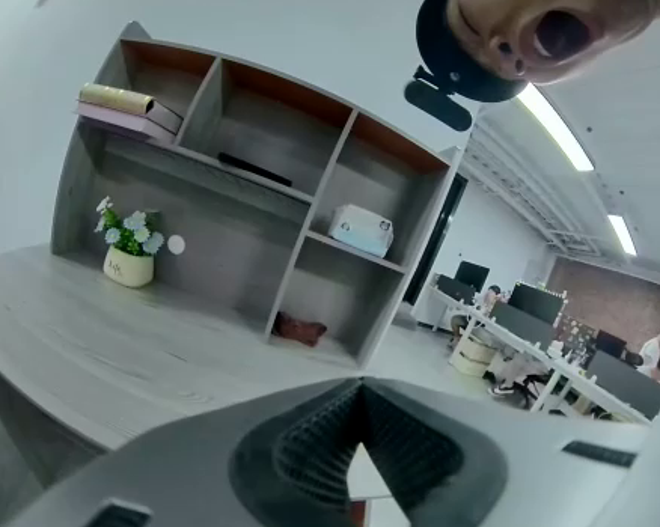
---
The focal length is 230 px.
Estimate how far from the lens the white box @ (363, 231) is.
49.8cm from the camera.
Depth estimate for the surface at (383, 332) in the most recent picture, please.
Depth: 52.4cm.
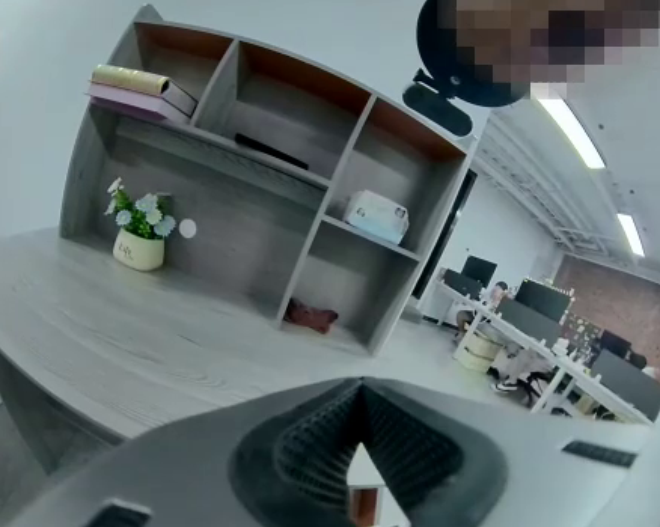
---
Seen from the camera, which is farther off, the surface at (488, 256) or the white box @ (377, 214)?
It's the surface at (488, 256).
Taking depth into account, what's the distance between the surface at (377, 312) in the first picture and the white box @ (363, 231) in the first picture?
My estimate is 21.3cm.
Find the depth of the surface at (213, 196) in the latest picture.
Maybe 52.4cm.
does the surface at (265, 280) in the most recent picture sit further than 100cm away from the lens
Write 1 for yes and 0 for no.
0
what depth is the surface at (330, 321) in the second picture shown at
Looks like 57.8cm.
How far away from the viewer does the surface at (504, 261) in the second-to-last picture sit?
That's 373.0cm.
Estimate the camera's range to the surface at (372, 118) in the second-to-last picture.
Close to 41.7cm.
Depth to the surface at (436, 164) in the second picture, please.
53.1cm from the camera.
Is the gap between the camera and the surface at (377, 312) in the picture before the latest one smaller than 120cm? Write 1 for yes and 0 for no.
1
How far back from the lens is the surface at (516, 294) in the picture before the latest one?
206.0cm.
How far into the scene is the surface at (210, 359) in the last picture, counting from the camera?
Somewhere near 33.0cm.
